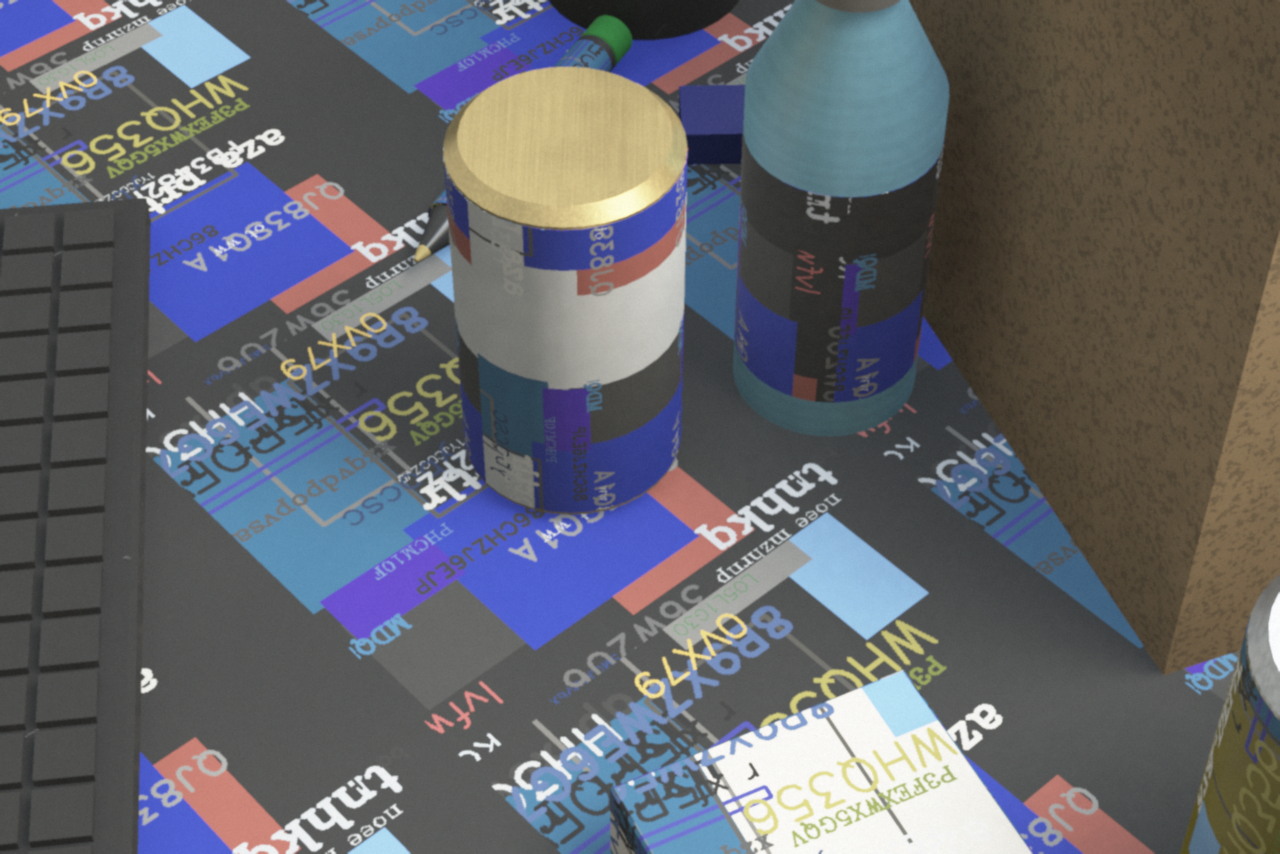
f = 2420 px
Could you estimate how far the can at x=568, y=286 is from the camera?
64.9 cm
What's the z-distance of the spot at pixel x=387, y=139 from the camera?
84.0 cm
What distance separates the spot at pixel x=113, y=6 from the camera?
89.1 cm
